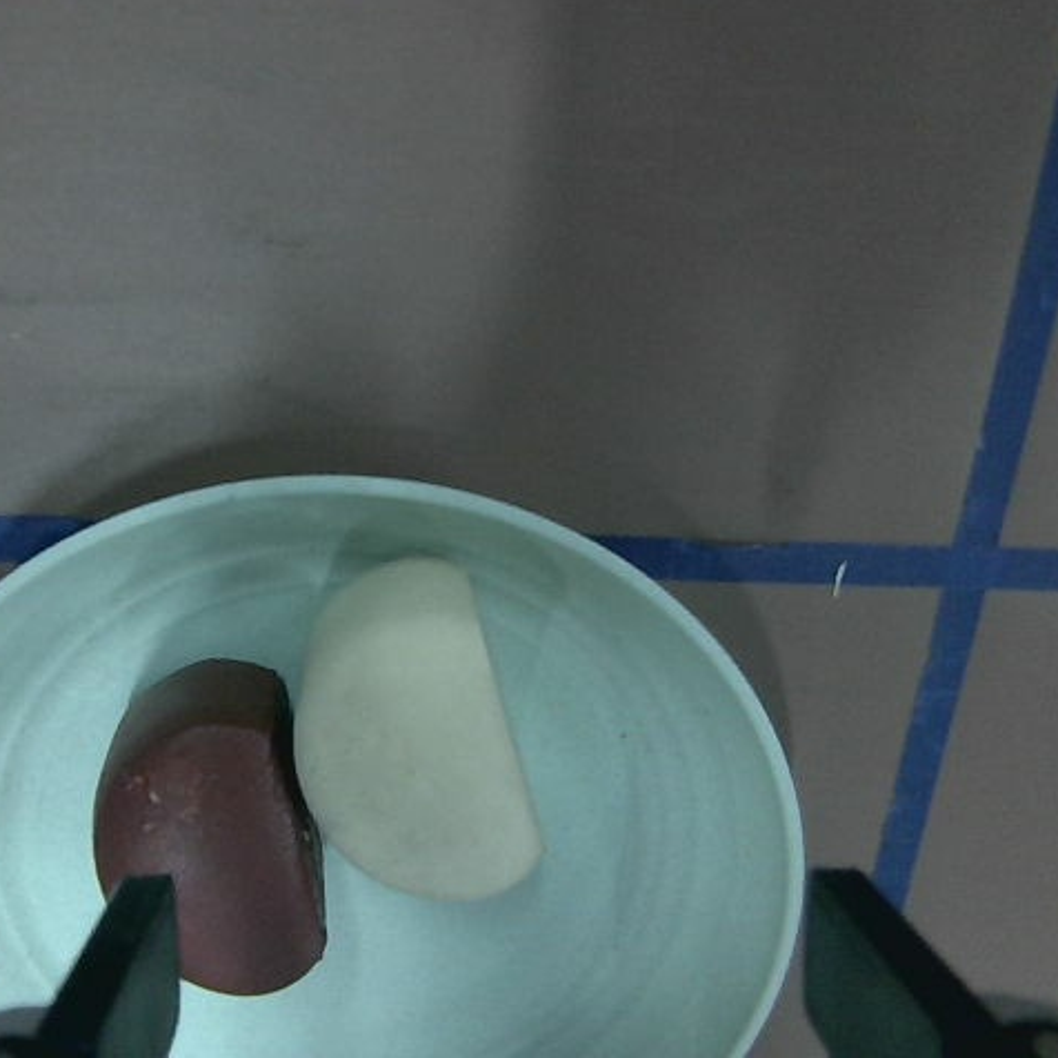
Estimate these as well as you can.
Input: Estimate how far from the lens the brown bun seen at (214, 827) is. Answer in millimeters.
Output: 189 mm
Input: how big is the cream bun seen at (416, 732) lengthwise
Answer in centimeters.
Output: 6.4 cm
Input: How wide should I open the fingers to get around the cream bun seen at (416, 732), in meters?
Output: 0.039 m
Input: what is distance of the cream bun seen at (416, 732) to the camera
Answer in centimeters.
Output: 18.4 cm
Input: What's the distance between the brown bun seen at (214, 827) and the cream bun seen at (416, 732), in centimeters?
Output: 4.2 cm
